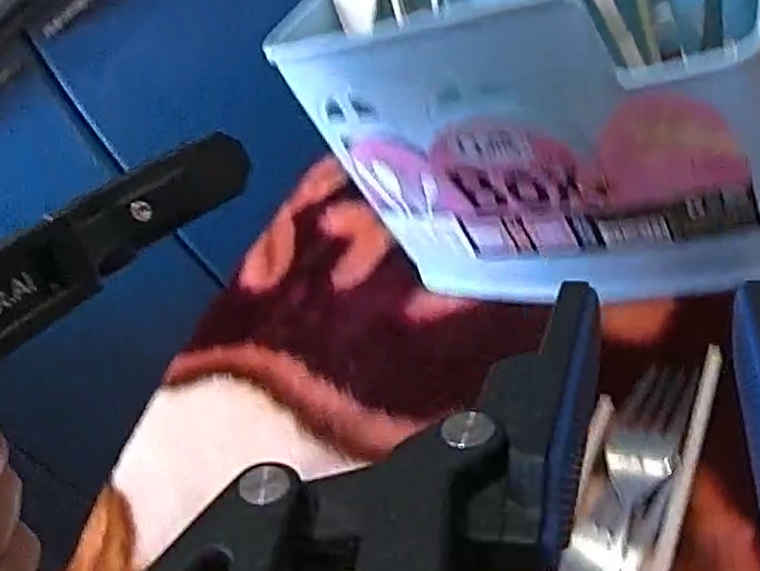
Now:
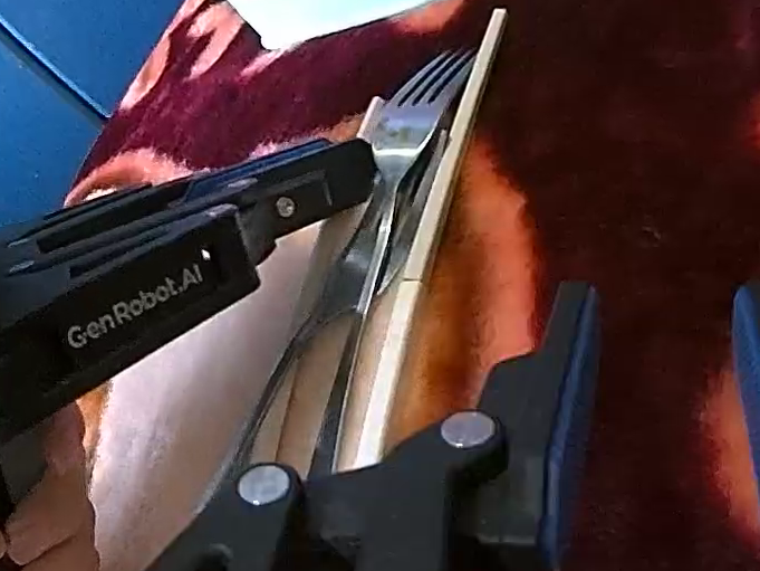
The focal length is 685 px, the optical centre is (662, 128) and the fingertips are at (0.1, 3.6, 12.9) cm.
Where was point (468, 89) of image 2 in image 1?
[694, 422]
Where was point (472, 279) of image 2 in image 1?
out of view
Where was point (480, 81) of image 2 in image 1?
[705, 416]
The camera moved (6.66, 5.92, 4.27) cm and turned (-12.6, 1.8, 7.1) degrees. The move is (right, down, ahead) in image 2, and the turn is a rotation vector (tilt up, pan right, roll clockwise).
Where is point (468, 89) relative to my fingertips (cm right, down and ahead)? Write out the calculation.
Match in image 1: (694, 422)
Lens distortion: noticeable, but triangulation still works here
Corrected for the turn = (694, 422) rotated by (12.6, -1.8, -7.1) degrees = (696, 252)
Parallax in x = 696 - 468 = 228 px
Pixels from centre = 696 - 662 = 34 px
Depth = (focal length * move right - pixels from centre * move ahead) / parallax = (685 * 6.66 - 34 * 4.27) / 228 = (4562.1 - 145.18) / 228 = 4416.92 / 228 = 19.4 cm
Right of the camera ≈ -5.7 cm
Down from the camera ≈ -1.1 cm
Offset = (right, down, depth) - fingertips = (-5.7, -1.1, 19.4) - (0.1, 3.6, 12.9) = (-5.8, -4.7, 6.5) cm
Would closing now pinch that exact spot? no
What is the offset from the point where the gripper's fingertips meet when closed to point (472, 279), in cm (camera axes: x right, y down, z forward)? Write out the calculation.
Match in image 1: out of view, so can't triangulate
Depth by eye ≈ 15.3 cm
Right of the camera ≈ -4.4 cm
Down from the camera ≈ 3.5 cm
Offset = (right, down, depth) - fingertips = (-4.4, 3.5, 15.3) - (0.1, 3.6, 12.9) = (-4.5, -0.1, 2.4) cm
Would closing now pinch that exact spot? no
